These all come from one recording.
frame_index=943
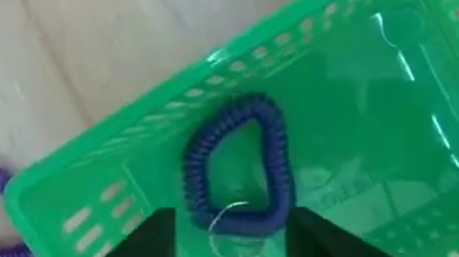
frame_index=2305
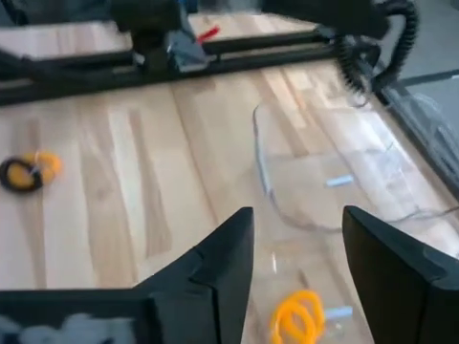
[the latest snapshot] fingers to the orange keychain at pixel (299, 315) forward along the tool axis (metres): 0.159
